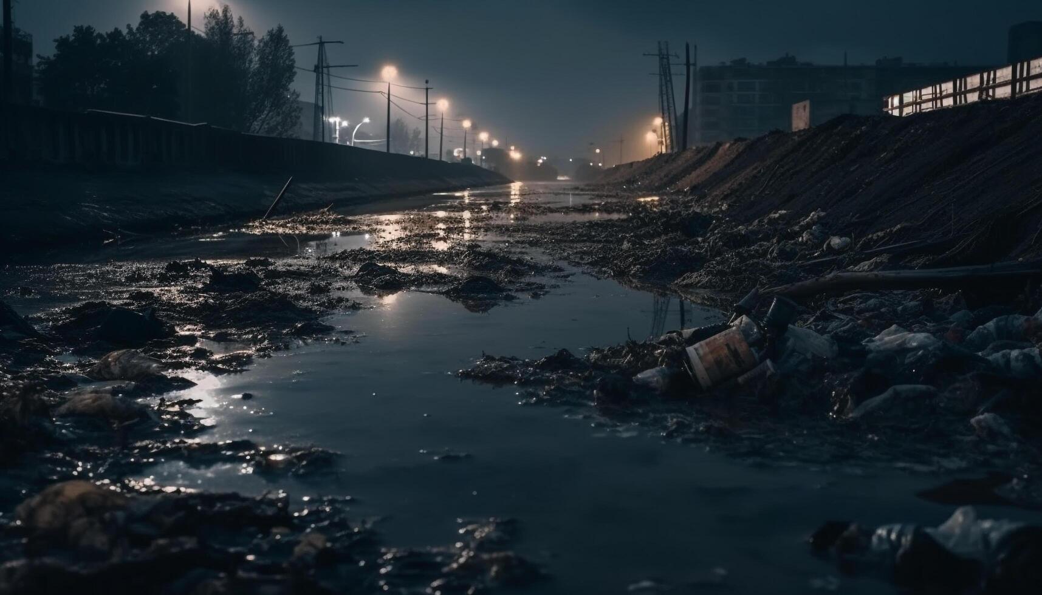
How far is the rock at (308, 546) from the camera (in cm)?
291.0
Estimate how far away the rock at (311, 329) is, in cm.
680.1
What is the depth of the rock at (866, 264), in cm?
848.4
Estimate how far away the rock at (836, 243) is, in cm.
1039.8
